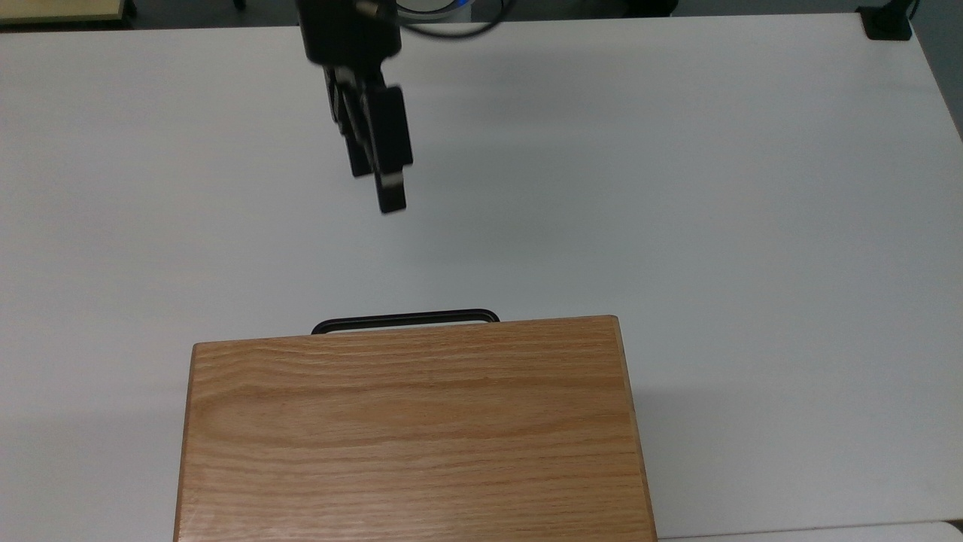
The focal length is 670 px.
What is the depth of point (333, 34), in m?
0.48
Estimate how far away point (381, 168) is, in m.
0.50
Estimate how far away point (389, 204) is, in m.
0.54
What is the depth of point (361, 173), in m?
0.62
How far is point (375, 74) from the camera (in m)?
0.50
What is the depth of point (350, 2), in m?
0.47
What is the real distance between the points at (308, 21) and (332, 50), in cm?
2.7
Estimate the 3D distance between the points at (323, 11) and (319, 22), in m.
0.01
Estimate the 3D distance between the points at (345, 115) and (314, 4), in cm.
11.0
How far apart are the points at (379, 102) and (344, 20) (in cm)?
6.3
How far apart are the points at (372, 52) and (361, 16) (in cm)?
2.6
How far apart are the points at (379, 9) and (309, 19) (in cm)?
5.2
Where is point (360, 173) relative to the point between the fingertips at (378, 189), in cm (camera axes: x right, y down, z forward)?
-2.1, -1.8, 3.2
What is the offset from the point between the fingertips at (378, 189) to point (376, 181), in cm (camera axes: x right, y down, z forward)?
0.7, 0.0, -5.6
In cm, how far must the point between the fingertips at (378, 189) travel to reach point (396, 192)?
5.8
